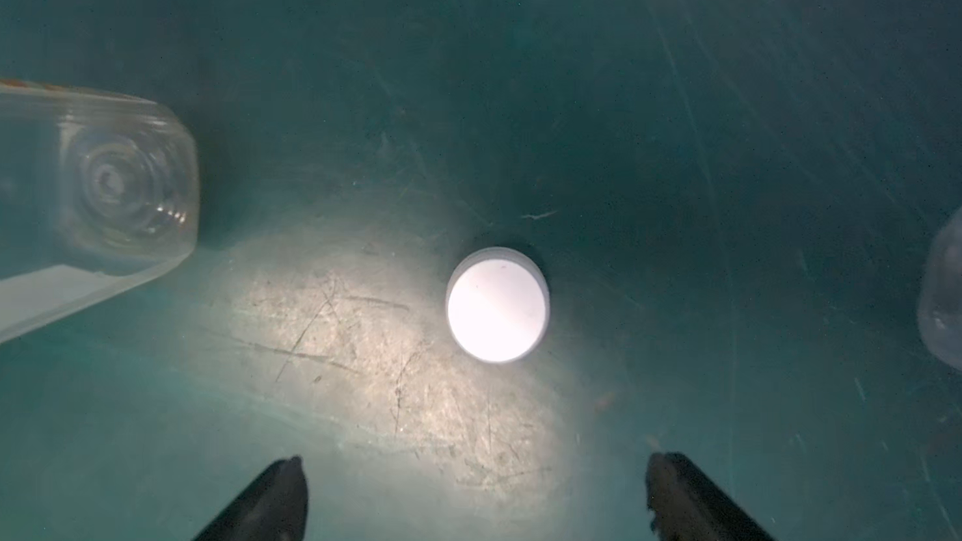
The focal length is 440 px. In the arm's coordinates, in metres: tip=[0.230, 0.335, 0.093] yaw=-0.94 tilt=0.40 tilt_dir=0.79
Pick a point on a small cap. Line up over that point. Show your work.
Small cap: at (497, 290)
Going straight down, the gripper lands at: (485, 358)
Offset right in the image ≈ 0.005 m
Offset up in the image ≈ 0.029 m
Image right, in the arm's axes = (cos(yaw), sin(yaw)) = (cos(-0.94), sin(-0.94)) = (0.590, -0.808)
Image up, in the arm's axes = (-sin(yaw), cos(yaw)) = (0.808, 0.590)
Move = offset right * image right + offset up * image up = 0.005 * (0.590, -0.808) + 0.029 * (0.808, 0.590) = (0.026, 0.013) m
Target = tip + move = (0.230, 0.335) + (0.026, 0.013) = (0.256, 0.348) m
Distance to move = sqrt(0.026^2 + 0.013^2) = 0.029 m
Lined up already (within 0.02 m)? 0.029 >= 0.02, so no
